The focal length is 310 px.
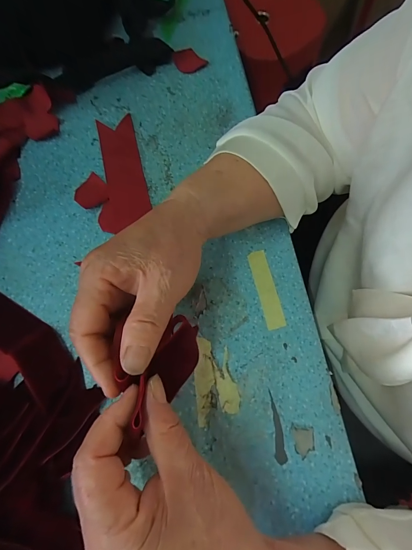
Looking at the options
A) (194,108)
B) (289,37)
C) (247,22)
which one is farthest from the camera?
(289,37)

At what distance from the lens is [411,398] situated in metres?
0.236

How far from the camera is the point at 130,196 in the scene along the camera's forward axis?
0.316 m

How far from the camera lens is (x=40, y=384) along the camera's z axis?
23.5cm

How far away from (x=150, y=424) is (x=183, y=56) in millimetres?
400

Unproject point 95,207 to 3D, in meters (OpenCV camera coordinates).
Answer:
(-0.112, -0.068, 0.311)

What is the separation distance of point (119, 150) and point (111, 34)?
16.1 centimetres

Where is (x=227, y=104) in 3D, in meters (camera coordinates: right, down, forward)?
(0.025, -0.198, 0.355)

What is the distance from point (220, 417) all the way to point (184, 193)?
0.184 meters

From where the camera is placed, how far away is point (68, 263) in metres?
0.293

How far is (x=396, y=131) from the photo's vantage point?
8.26 inches

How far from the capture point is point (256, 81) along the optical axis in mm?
804

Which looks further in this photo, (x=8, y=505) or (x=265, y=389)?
(x=265, y=389)

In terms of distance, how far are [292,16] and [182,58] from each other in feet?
2.250

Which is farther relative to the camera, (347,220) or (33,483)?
(347,220)

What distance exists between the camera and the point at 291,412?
0.259m

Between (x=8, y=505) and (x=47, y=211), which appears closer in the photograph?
(x=8, y=505)

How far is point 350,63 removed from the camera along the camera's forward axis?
244mm

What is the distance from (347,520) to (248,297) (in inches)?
6.99

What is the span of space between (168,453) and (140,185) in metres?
0.252

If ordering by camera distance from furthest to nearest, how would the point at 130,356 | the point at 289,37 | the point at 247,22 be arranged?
the point at 289,37
the point at 247,22
the point at 130,356

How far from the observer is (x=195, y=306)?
0.284 m

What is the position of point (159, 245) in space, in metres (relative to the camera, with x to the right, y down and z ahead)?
(-0.029, -0.019, 0.192)
